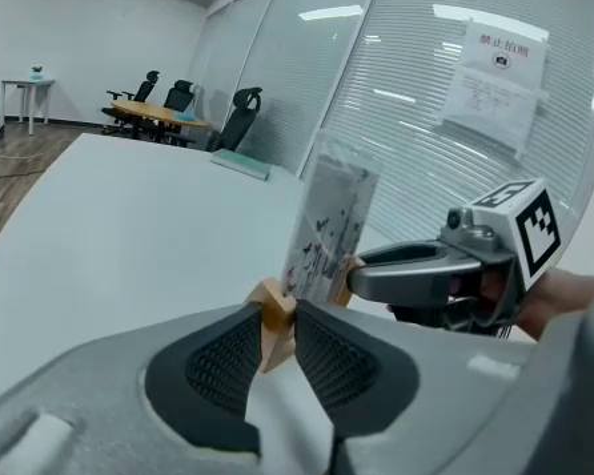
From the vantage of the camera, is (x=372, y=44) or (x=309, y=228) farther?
(x=372, y=44)

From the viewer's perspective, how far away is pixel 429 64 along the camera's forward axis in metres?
0.577

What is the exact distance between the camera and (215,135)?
1118mm

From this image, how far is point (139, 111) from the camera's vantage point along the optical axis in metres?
1.197

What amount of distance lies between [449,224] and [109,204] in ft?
1.762

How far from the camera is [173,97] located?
2325mm

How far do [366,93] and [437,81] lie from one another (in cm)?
32.9

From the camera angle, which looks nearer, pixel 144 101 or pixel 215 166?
pixel 215 166

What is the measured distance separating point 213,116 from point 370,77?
1822 millimetres

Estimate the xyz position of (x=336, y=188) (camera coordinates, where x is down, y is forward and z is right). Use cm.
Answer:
(-2.7, 10.7, 2.2)

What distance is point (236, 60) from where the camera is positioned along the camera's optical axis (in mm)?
1511

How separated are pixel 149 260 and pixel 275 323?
249mm

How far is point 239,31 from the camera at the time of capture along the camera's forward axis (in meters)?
1.454

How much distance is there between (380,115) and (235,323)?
99.5 cm

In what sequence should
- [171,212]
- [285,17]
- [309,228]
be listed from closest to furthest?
[309,228] < [171,212] < [285,17]

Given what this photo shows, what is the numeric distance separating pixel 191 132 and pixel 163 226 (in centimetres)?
248.4

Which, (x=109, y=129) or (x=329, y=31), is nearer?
(x=329, y=31)

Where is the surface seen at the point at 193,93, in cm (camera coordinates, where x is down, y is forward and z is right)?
(-215.5, 233.4, -156.9)

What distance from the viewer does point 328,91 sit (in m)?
0.923

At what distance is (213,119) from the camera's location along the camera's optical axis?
1.885 metres

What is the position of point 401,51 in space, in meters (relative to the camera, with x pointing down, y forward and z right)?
(-0.828, 0.631, 0.506)

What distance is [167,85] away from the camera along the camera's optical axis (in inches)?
102.67

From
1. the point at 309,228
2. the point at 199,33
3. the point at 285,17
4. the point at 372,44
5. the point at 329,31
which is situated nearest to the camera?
the point at 309,228
